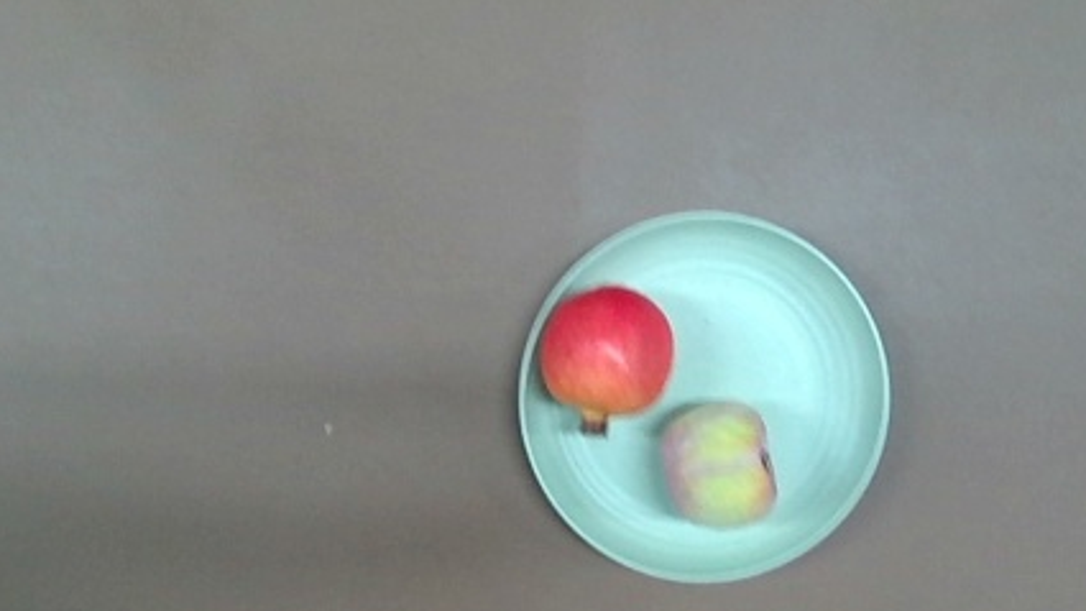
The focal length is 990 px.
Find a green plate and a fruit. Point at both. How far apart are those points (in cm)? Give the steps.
Green plate: at (775, 331), depth ~ 61.3 cm
Fruit: at (606, 343), depth ~ 55.6 cm
Offset across the image ~ 10.5 cm
Depth offset = 61.3 - 55.6 = 5.7 cm
Total distance = sqrt(offset across the image**2 + depth offset**2) = sqrt(10.5**2 + 5.7**2) = 11.9 cm
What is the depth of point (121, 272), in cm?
61.8
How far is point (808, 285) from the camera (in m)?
0.605
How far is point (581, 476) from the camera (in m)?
0.624
